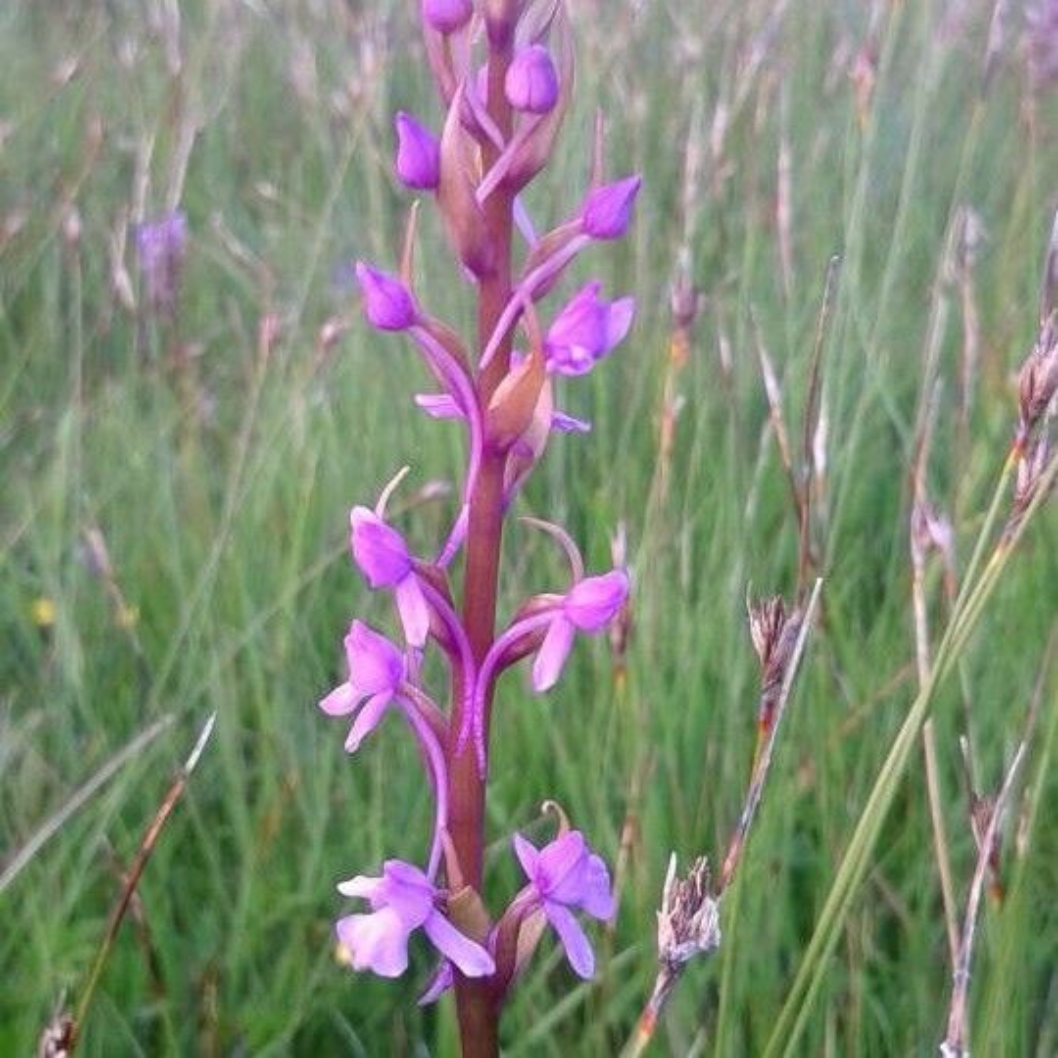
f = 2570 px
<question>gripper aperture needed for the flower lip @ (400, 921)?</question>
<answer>About 1.2 centimetres.</answer>
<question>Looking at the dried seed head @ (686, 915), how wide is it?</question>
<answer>About 0.6 centimetres.</answer>
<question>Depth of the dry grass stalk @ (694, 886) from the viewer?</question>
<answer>About 28.3 centimetres.</answer>
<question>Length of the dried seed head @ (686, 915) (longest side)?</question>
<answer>About 1.2 centimetres.</answer>
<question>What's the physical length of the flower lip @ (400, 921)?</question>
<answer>About 1.9 centimetres.</answer>
